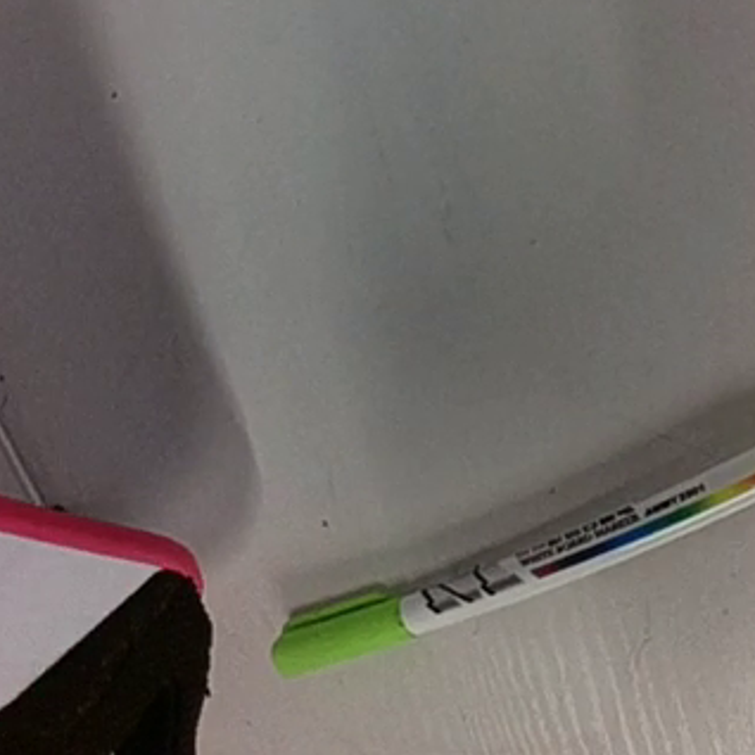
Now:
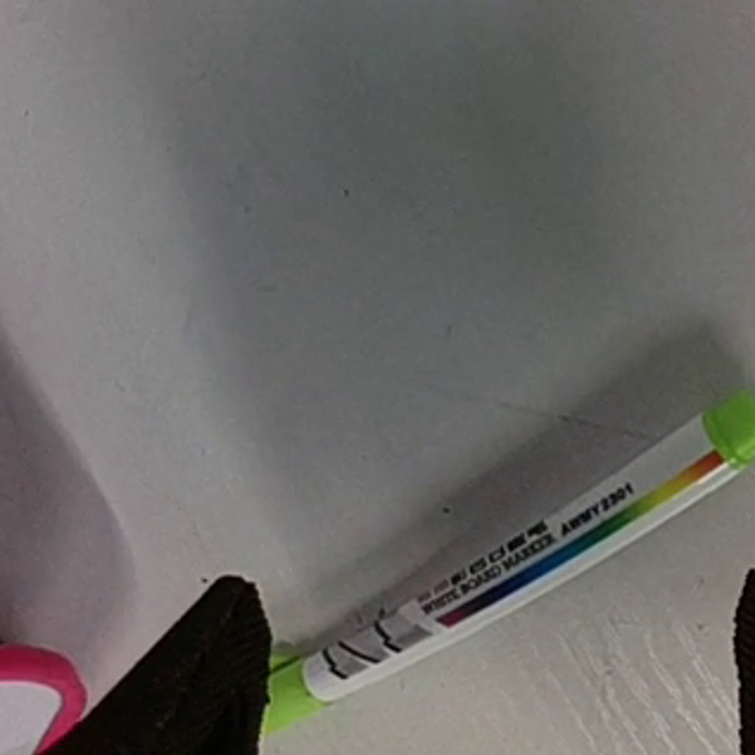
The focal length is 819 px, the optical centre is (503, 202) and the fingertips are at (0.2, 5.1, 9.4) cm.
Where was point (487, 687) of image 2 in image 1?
[546, 642]
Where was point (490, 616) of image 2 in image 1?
[574, 573]
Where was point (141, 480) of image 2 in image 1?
[289, 435]
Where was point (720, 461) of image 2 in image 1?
out of view
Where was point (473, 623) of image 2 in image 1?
[559, 577]
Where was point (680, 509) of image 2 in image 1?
[734, 510]
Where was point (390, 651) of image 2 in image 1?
[485, 593]
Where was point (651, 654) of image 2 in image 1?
[683, 630]
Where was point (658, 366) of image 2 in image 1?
[734, 407]
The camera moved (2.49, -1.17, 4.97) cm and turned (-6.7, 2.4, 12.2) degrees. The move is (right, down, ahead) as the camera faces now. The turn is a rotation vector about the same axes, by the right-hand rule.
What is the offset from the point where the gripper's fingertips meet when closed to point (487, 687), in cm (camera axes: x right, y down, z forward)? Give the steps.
Same point in image 1: (546, 642)
Lens distortion: large, but it has little effect on this depth
Without the rotation = (546, 642) rotated by (6.7, -2.4, -12.2) degrees = (588, 511)
Parallax in y = 511 - 687 = -176 px
Pixels from centre = 511 - 202 = 309 px
Depth = (focal length × move down - pixels from centre × move ahead) / parallax = (819 × (-1.17) - 309 × 4.97) / (-176) = (-958.23 - 1535.73) / (-176) = -2493.96 / (-176) = 14.2 cm
Right of the camera ≈ -0.3 cm
Down from the camera ≈ 9.5 cm
From the fingertips = (right, down, depth) - fingertips = (-0.3, 9.5, 14.2) - (0.2, 5.1, 9.4) = (-0.5, 4.4, 4.8) cm
Between the fingers? no
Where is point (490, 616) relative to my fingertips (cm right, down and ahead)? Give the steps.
Same point in image 1: (574, 573)
Lens distortion: large, but it has little effect on this depth
Without the rotation = (574, 573) rotated by (6.7, -2.4, -12.2) degrees = (601, 444)
Parallax in y = 444 - 616 = -172 px
Pixels from centre = 444 - 202 = 242 px
Depth = (focal length × move down - pixels from centre × move ahead) / parallax = (819 × (-1.17) - 242 × 4.97) / (-172) = (-958.23 - 1202.74) / (-172) = -2160.97 / (-172) = 12.6 cm
Right of the camera ≈ -0.2 cm
Down from the camera ≈ 7.0 cm
From the fingertips = (right, down, depth) - fingertips = (-0.2, 7.0, 12.6) - (0.2, 5.1, 9.4) = (-0.4, 1.9, 3.2) cm
Between the fingers? no
